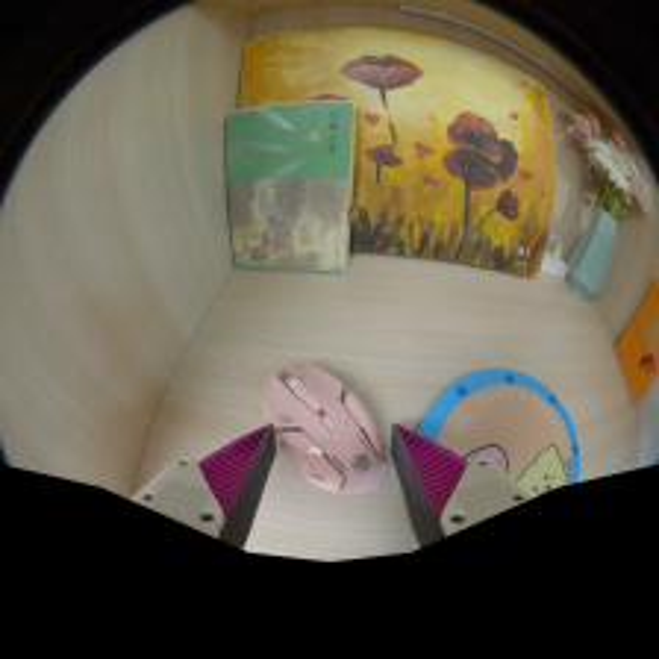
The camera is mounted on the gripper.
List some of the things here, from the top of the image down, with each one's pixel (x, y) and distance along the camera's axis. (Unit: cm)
green book: [289, 166]; 27.0 cm
round blue mouse pad: [504, 419]; 19.3 cm
pink computer mouse: [333, 439]; 16.2 cm
white plastic object: [180, 492]; 7.3 cm
white plastic object: [481, 492]; 7.2 cm

